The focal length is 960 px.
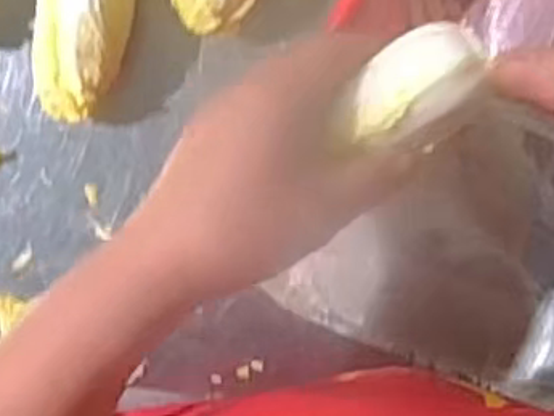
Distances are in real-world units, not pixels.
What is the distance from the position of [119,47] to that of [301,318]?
0.170m

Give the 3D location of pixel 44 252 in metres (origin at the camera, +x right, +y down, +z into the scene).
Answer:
(-0.127, 0.025, 0.523)

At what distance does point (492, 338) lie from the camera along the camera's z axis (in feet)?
1.675

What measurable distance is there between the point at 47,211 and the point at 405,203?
193 mm

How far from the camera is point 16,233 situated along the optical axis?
0.525 m

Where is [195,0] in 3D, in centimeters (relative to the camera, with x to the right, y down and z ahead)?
(-3.9, -9.9, 46.5)

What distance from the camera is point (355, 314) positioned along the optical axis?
20.17 inches

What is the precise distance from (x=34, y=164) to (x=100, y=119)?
0.145 feet

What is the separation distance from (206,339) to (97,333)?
18.1 cm

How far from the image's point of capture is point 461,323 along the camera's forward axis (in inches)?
20.16

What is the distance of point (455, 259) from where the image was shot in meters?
0.511

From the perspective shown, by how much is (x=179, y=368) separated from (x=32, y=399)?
19.1cm

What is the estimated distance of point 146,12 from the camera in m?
0.509

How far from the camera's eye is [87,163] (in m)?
0.516

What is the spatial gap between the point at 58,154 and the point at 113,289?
0.189 meters

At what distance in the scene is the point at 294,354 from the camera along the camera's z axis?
521 mm

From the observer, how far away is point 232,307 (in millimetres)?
517

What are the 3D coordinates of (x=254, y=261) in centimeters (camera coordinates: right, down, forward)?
(-0.8, 2.0, 35.6)
